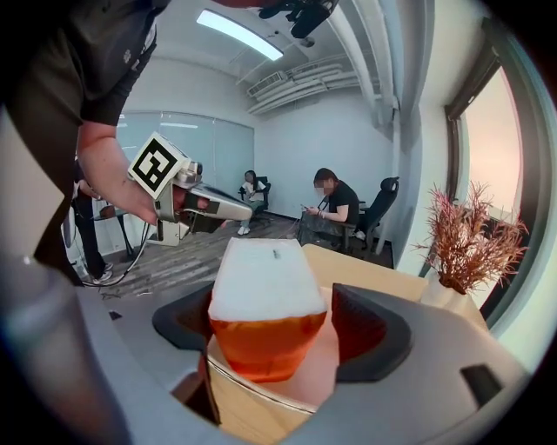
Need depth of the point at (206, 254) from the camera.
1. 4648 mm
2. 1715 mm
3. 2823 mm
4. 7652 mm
2
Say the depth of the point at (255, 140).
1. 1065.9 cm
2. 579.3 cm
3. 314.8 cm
3
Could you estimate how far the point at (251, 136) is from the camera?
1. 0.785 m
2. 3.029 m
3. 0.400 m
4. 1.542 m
2
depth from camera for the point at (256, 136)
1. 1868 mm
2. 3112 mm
2
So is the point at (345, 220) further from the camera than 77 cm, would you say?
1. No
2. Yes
2
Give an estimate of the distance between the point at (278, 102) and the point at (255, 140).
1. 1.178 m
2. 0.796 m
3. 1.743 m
1
